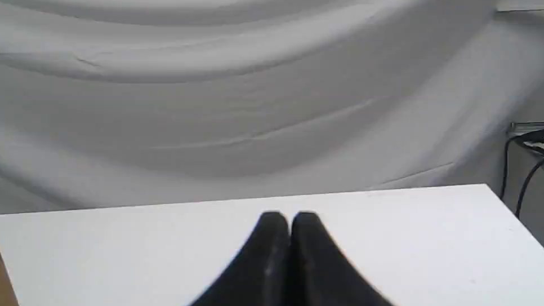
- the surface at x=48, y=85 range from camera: 109.6 centimeters
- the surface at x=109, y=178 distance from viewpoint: 119.4 centimeters
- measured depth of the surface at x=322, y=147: 120.2 centimeters
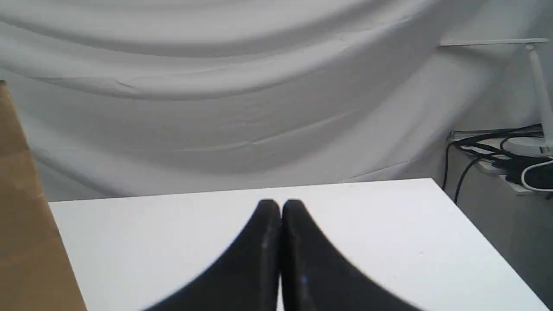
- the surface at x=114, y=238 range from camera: 57.4 centimeters
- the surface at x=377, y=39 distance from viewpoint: 105.9 centimeters
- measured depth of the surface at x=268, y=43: 104.3 centimeters
